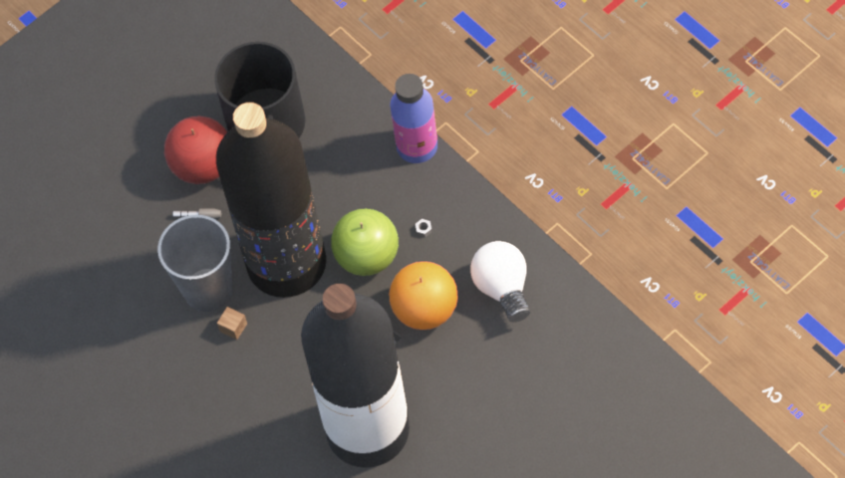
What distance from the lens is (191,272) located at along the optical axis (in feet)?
8.255

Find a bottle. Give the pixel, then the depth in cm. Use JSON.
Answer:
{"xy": [271, 203], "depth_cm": 232.0}

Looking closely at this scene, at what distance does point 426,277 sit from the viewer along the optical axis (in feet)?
7.977

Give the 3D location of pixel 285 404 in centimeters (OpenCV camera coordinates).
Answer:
(-14.5, 17.5, 244.6)

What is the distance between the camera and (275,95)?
262.0cm

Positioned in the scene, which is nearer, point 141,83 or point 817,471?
point 141,83

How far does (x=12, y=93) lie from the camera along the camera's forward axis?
264.9cm

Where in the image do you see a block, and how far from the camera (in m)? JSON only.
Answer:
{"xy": [232, 323], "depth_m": 2.471}

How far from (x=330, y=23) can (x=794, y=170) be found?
0.755 m

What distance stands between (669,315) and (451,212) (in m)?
0.876

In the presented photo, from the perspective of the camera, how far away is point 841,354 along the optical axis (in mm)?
3296

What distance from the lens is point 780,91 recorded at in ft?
11.492

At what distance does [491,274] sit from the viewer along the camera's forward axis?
2.443m

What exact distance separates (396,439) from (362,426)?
0.254 feet

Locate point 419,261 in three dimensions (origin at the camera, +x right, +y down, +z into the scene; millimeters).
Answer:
(-4, 24, 2515)

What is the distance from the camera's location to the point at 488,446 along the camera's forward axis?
2409 millimetres

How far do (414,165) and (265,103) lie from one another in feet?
0.618

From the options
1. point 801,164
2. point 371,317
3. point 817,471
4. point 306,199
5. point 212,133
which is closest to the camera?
point 371,317

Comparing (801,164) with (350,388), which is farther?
(801,164)
